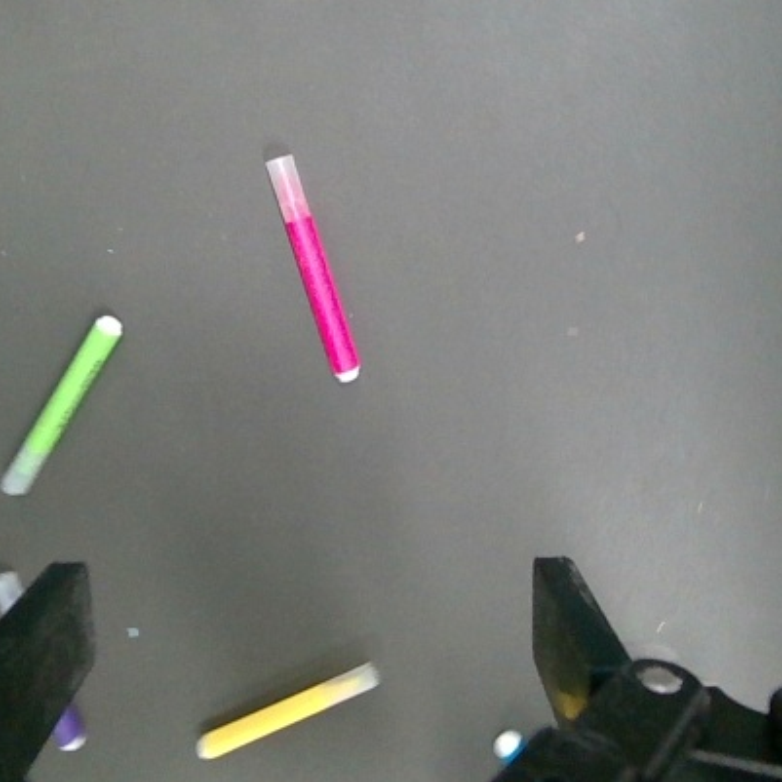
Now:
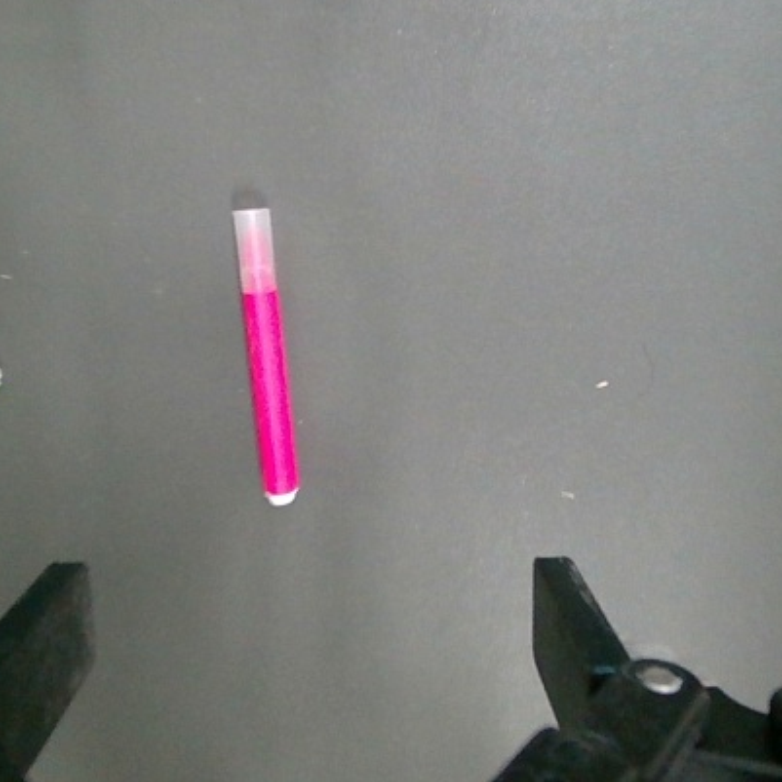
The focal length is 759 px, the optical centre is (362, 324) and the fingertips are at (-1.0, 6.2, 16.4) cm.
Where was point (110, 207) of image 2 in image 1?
[175, 181]
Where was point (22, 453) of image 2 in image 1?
[149, 383]
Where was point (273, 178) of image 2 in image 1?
[291, 131]
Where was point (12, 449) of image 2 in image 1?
[142, 382]
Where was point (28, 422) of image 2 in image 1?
[148, 358]
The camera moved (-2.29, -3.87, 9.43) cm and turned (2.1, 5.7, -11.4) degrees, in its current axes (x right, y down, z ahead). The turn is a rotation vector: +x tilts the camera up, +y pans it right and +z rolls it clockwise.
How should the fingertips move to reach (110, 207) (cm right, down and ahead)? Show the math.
Match in image 1: (175, 181)
Lens distortion: small
Corrected for the turn = (175, 181) rotated by (-2.1, -5.7, 11.4) degrees = (125, 164)
Shift in y = 164 - 207 = -43 px
Pixels from centre = 164 - 324 = -160 px
Depth = (focal length · move down - pixels from centre · move ahead) / shift = (759 · (-3.87) - (-160) · 9.43) / (-43) = (-2937.33 - (-1508.8)) / (-43) = -1428.53 / (-43) = 33.2 cm
Right of the camera ≈ -11.2 cm
Down from the camera ≈ -5.2 cm
Offset = (right, down, depth) - fingertips = (-11.2, -5.2, 33.2) - (-1.0, 6.2, 16.4) = (-10.2, -11.4, 16.8) cm
Between the fingers? no
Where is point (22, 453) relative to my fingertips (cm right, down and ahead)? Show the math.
Match in image 1: (149, 383)
Lens distortion: small
Corrected for the turn = (149, 383) rotated by (-2.1, -5.7, 11.4) degrees = (54, 361)
Shift in y = 361 - 453 = -92 px
Pixels from centre = 361 - 324 = 37 px
Depth = (focal length · move down - pixels from centre · move ahead) / shift = (759 · (-3.87) - 37 · 9.43) / (-92) = (-2937.33 - 348.91) / (-92) = -3286.24 / (-92) = 35.7 cm
Right of the camera ≈ -16.2 cm
Down from the camera ≈ 6.1 cm
Offset = (right, down, depth) - fingertips = (-16.2, 6.1, 35.7) - (-1.0, 6.2, 16.4) = (-15.2, -0.1, 19.3) cm
Between the fingers? no
